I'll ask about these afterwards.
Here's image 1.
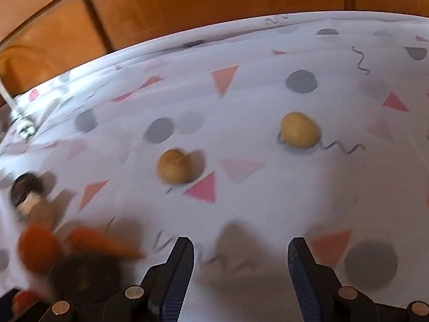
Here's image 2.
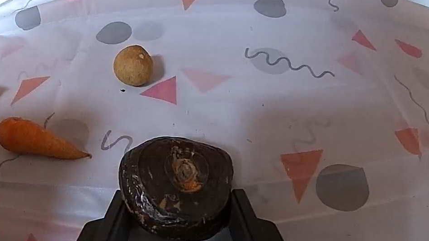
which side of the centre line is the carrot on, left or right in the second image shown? Left
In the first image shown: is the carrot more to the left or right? Left
